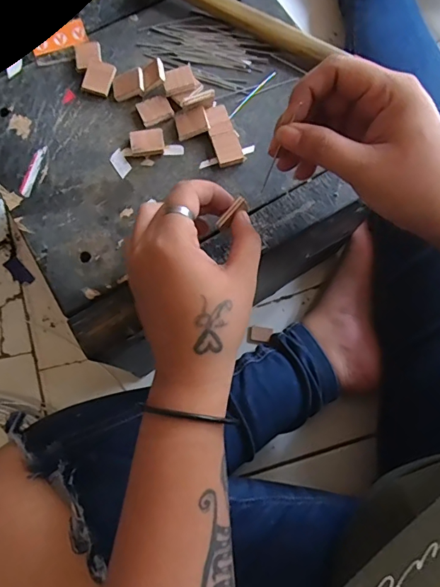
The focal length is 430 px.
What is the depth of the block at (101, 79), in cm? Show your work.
Opposite edges: (104, 62), (93, 94)
Actual size ≈ 2.7 cm
Apparent size = √((104 - 93)² + (94 - 62)²) = 34 px
Depth = focal length · actual size / apparent size = 430 · 2.7 / 34 = 34.1 cm
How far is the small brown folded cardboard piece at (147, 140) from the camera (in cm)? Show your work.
Opposite edges: (129, 142), (164, 143)
Actual size ≈ 2.7 cm
Apparent size = √((164 - 129)² + (143 - 142)²) = 35 px
Depth = focal length · actual size / apparent size = 430 · 2.7 / 35 = 33.2 cm
